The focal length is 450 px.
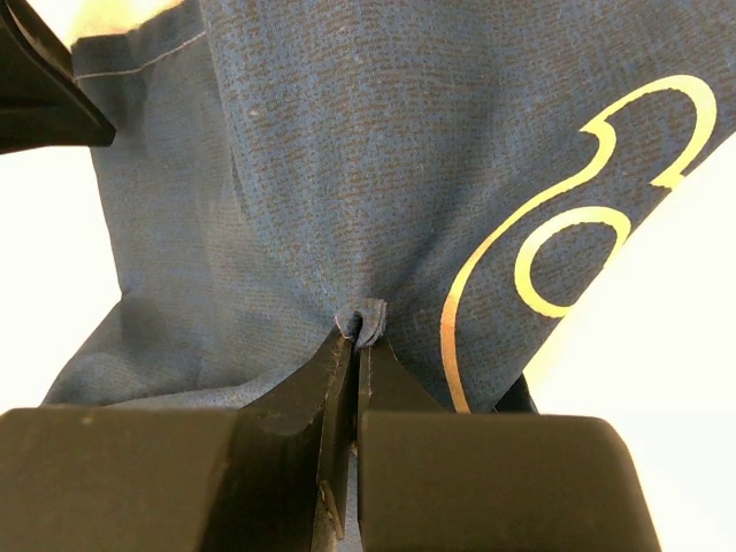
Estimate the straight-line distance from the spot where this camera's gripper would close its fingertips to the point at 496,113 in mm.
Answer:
85

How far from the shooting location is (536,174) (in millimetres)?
149

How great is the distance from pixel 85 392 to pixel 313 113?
19.2 centimetres

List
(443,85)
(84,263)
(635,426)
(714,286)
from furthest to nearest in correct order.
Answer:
(84,263)
(635,426)
(714,286)
(443,85)

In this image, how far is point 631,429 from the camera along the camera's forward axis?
0.647ft

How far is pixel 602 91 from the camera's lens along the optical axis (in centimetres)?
14.6

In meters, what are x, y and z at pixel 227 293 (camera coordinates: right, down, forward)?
(-0.069, 0.010, 0.206)

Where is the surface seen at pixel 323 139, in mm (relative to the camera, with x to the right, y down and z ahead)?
(-17, -41, 138)

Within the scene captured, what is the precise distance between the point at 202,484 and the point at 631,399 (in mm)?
208

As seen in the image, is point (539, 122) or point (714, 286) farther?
point (714, 286)

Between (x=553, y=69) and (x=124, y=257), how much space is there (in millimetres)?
232

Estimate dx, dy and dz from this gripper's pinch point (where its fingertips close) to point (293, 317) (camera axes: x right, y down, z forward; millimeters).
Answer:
(-27, -1, 27)

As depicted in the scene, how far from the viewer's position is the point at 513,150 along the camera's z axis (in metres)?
0.150

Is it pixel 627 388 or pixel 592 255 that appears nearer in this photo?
pixel 592 255

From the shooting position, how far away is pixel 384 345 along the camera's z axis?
11.6 centimetres

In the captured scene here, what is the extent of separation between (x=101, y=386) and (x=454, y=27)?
230 millimetres

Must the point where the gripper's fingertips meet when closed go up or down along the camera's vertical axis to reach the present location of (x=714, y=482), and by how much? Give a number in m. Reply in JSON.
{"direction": "down", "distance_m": 0.072}

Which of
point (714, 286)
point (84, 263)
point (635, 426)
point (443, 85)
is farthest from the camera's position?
point (84, 263)

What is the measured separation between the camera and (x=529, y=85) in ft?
0.490

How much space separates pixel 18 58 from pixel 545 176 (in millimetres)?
208

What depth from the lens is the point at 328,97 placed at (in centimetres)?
13.5

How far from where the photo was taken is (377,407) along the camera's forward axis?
7.8cm

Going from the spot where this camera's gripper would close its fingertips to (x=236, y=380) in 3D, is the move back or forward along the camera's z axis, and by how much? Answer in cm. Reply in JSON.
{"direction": "forward", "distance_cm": 5.4}

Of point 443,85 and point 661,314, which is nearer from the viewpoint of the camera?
point 443,85

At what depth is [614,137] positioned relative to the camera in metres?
0.143

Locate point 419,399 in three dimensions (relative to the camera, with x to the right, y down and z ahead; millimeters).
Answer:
(7, 23, 83)

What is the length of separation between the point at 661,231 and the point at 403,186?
11.1 centimetres
